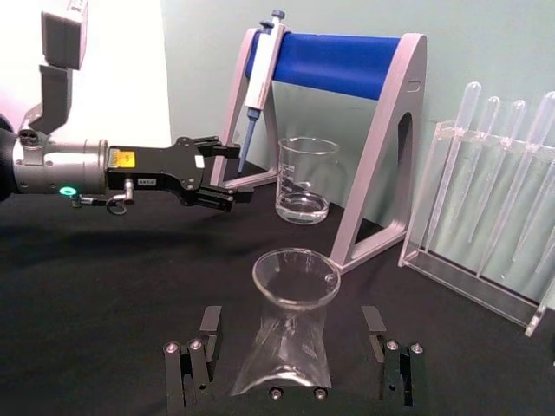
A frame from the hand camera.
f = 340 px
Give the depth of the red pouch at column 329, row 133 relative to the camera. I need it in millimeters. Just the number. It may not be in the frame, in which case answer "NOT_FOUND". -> NOT_FOUND
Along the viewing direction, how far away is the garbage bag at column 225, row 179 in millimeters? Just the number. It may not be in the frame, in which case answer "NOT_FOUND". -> NOT_FOUND
